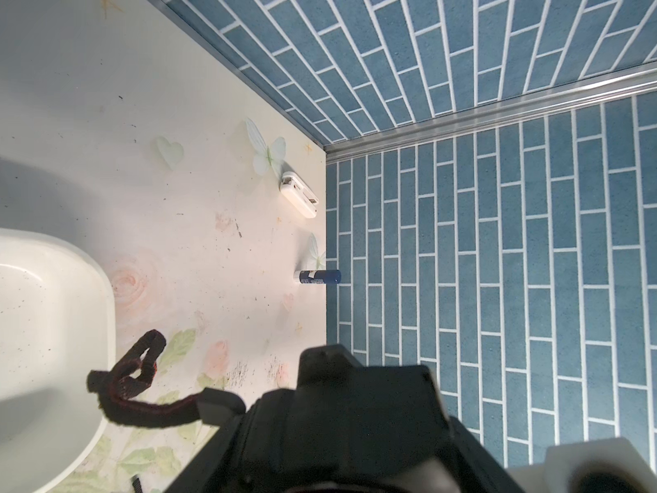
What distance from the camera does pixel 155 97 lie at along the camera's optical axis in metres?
0.338

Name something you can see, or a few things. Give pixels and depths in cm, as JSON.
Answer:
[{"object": "black tape measure", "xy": [339, 423], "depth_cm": 7.5}]

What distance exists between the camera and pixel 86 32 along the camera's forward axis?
28.5 centimetres

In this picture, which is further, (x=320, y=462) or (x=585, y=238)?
(x=585, y=238)

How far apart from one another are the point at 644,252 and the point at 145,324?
762 millimetres

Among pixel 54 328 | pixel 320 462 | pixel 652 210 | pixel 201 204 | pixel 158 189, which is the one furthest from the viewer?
pixel 652 210

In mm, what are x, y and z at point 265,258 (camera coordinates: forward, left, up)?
(489, 110, -22)

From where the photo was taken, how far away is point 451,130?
1.978ft

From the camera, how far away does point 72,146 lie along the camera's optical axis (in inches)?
10.58

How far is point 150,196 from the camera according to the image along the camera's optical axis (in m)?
0.325

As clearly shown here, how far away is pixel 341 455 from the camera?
0.066 m

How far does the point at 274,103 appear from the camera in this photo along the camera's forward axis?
1.760 ft

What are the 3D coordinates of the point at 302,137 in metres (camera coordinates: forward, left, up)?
(0.606, 0.055, 0.214)

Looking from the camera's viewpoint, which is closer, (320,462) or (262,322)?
(320,462)

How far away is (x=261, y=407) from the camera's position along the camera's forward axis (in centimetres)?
8.6

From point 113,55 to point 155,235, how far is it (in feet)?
0.569

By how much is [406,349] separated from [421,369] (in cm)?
57.2

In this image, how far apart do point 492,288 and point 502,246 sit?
82mm
